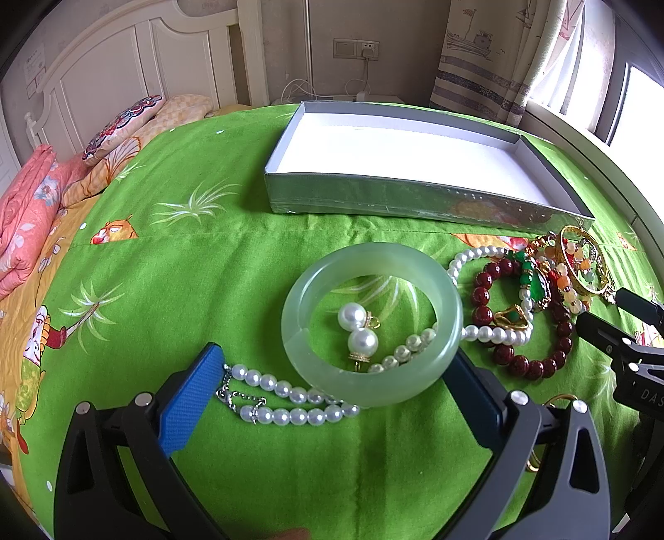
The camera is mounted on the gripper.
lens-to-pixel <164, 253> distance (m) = 0.152
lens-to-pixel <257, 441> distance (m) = 0.090
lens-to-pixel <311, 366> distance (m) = 0.090
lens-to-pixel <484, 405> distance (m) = 0.065
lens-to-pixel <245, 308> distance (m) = 0.128
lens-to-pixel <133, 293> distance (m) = 0.131
